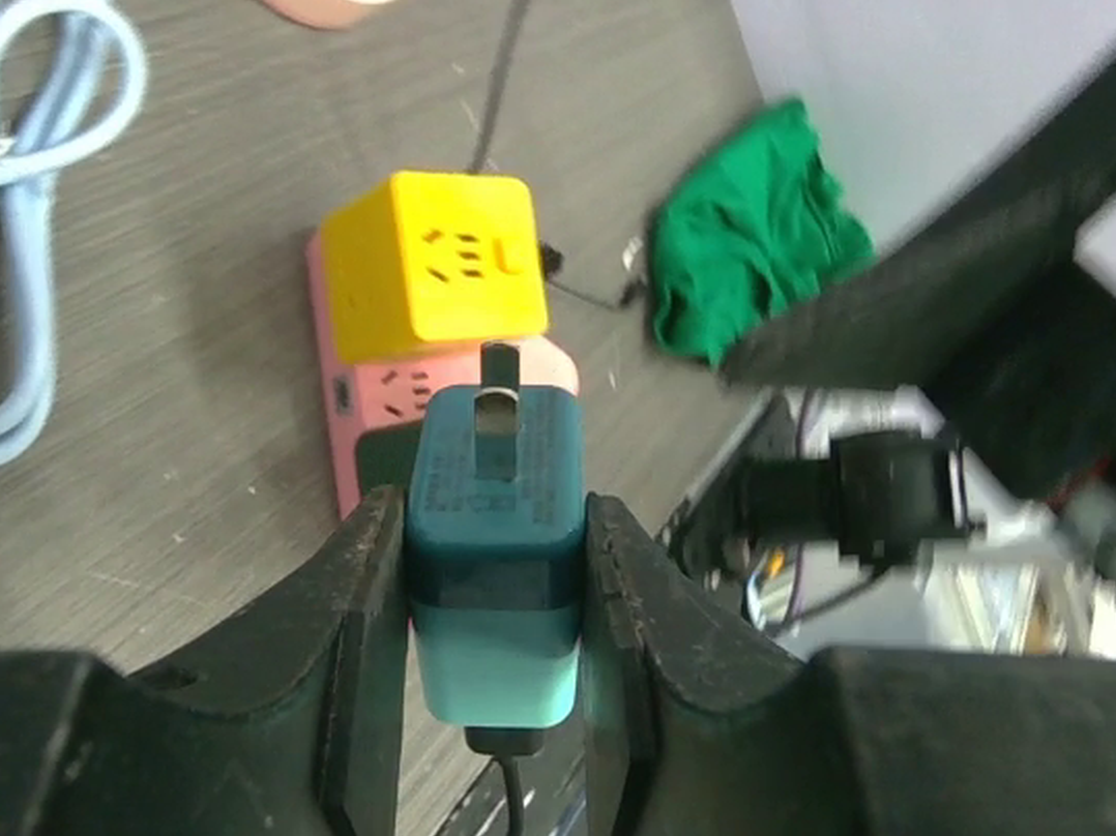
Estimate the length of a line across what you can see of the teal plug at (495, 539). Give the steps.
True size: about 6.1 cm
Edge pixels: (495, 346), (495, 727)
Apparent size = 727 - 346 = 381 px
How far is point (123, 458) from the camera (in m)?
0.304
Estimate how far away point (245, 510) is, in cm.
33.7
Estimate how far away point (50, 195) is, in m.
0.278
